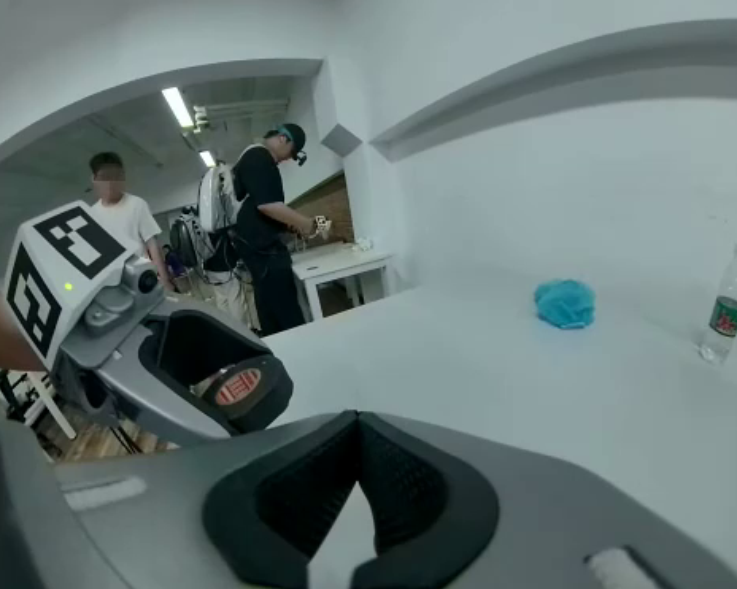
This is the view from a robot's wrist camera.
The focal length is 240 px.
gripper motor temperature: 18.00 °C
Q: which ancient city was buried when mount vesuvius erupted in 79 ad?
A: pompeii
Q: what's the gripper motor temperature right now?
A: 18.00 °c
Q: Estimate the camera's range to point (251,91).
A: 270.3 cm
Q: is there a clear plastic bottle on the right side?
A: yes, there is
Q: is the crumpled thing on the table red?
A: no, it's blue.
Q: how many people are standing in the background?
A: there are two people standing in the background.
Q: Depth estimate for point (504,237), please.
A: 93.0 cm
